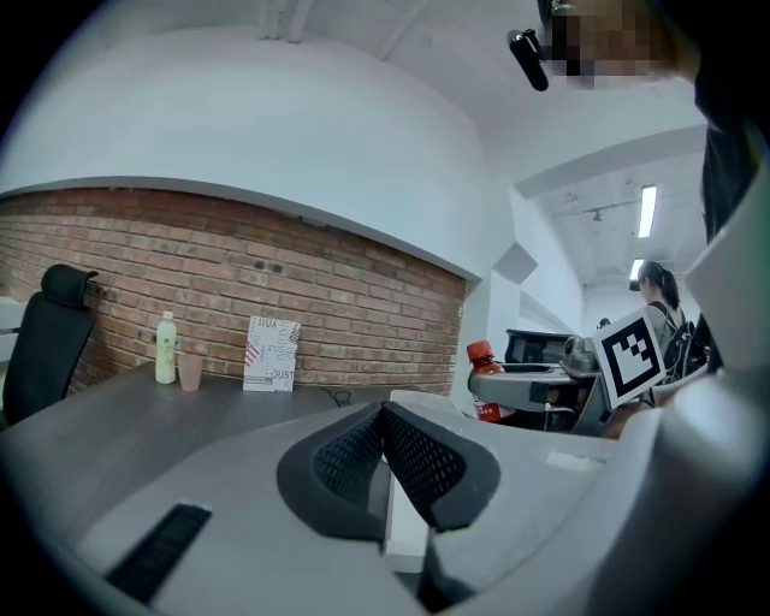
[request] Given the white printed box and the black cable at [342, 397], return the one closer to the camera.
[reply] the white printed box
